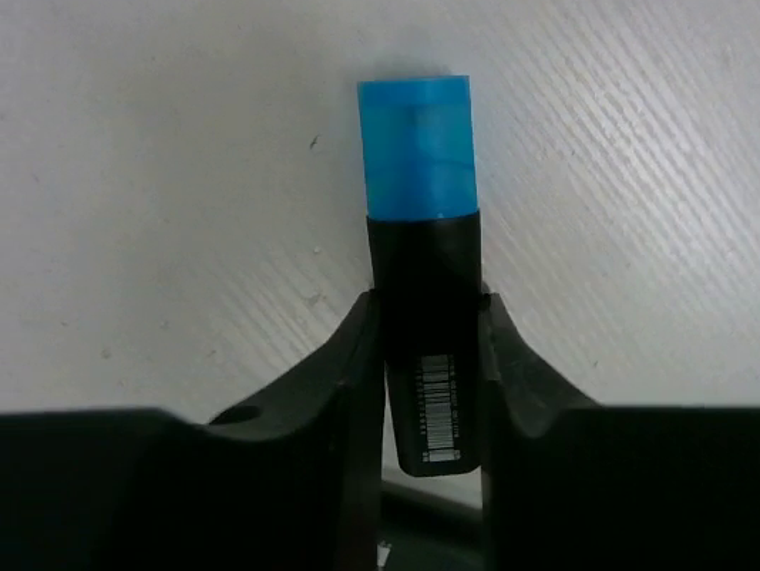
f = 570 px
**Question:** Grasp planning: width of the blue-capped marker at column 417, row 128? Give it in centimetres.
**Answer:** I'd put it at 2.5 cm.

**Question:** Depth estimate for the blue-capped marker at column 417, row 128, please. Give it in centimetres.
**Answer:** Close to 12.3 cm.

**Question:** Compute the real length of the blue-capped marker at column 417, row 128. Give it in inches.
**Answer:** close to 3.9 in

